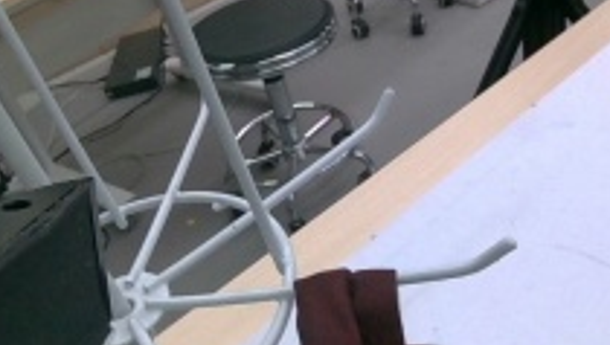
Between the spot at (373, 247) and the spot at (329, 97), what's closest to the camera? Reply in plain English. Of the spot at (373, 247) and the spot at (329, 97), the shallower in depth is the spot at (373, 247).
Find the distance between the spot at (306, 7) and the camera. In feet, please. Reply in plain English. From where the picture was taken, the spot at (306, 7) is about 4 feet away.
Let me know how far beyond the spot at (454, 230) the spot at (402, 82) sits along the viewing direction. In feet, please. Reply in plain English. The spot at (402, 82) sits deeper in the scene than the spot at (454, 230), by 5 feet.
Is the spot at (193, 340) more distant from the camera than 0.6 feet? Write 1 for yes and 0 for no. 1
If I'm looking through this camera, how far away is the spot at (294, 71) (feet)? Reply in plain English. The distance between the lens and the spot at (294, 71) is 7 feet.
